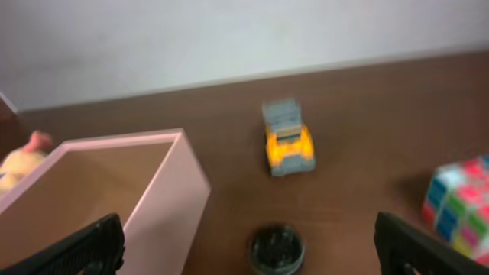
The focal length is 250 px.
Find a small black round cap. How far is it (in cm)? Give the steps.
Location: (276, 248)
Edge pixels: (247, 249), (304, 249)
Size in pixels = 304 - 247 = 57 px
Physical size ≈ 5.3 cm
Distance from the camera = focal length × physical size / size in pixels = 250 × 5.3 / 57 = 23.2 cm
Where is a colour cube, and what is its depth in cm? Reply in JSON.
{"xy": [458, 206], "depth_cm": 19.7}
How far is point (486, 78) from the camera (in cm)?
40.4
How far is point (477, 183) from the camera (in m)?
0.200
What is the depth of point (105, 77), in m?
0.727
